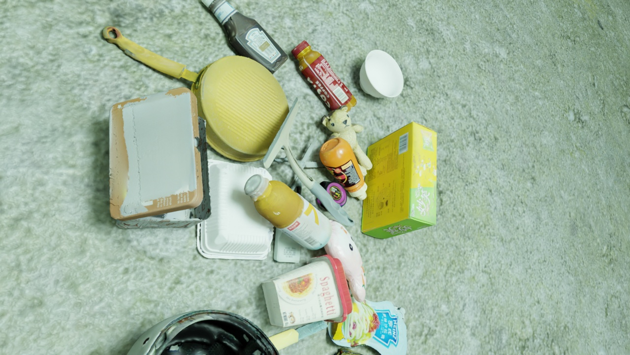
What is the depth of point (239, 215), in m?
0.750
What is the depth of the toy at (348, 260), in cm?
86.1
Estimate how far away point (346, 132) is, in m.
0.927
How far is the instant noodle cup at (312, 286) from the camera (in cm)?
78.2
